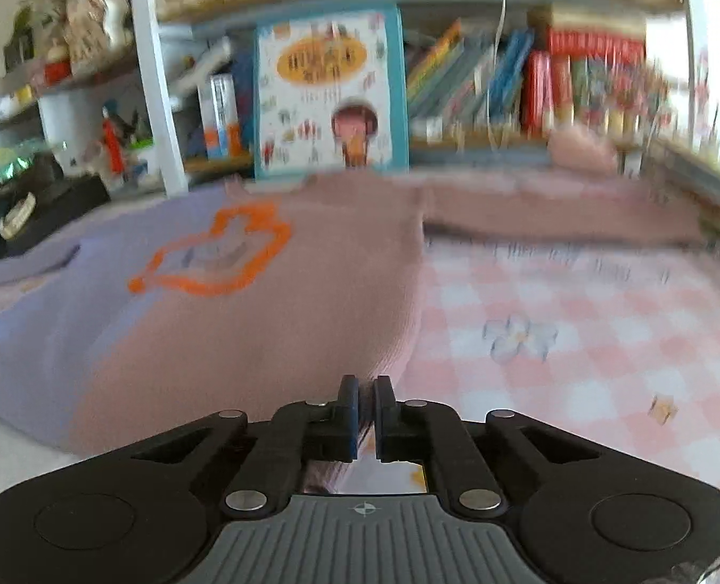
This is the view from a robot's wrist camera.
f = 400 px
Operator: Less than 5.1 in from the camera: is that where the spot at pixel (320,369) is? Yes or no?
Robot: no
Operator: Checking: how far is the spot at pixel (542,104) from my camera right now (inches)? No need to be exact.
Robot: around 22 in
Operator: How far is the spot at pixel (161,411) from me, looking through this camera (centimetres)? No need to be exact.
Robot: around 16 cm
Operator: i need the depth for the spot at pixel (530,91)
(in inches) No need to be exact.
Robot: around 22 in
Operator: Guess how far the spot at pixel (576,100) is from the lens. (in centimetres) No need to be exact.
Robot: around 55 cm
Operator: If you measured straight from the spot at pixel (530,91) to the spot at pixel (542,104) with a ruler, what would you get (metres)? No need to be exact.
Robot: around 0.03 m
